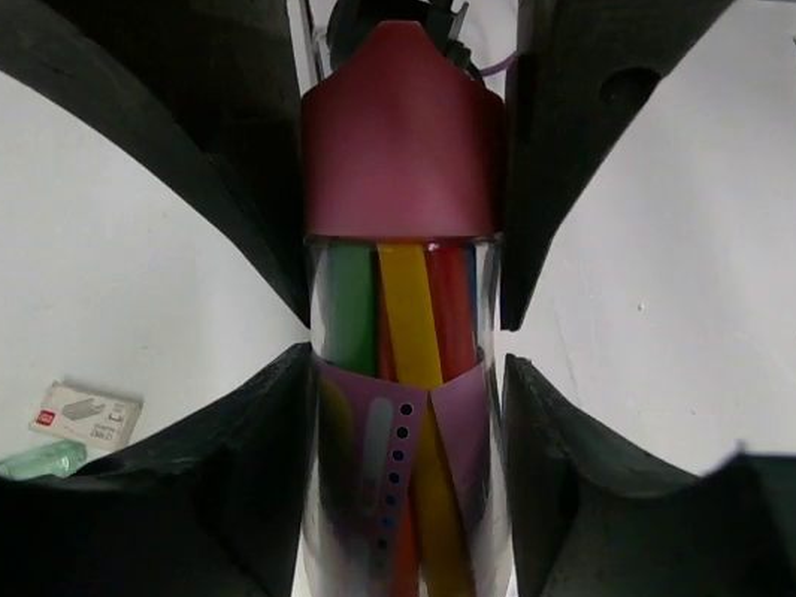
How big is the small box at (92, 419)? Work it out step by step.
Physical size ~ 5.4 cm
Opposite edges: (41, 407), (132, 429)
Size in pixels = sqrt((132 - 41)**2 + (429 - 407)**2) = 94 px
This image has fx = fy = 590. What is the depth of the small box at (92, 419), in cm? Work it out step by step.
Depth = focal length * physical size / size in pixels = 590 * 5.4 / 94 = 33.9 cm
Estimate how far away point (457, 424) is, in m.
0.11
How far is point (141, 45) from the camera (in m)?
0.07
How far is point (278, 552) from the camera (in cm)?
10.7
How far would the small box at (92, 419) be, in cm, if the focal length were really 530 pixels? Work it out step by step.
Depth = focal length * physical size / size in pixels = 530 * 5.4 / 94 = 30.4 cm
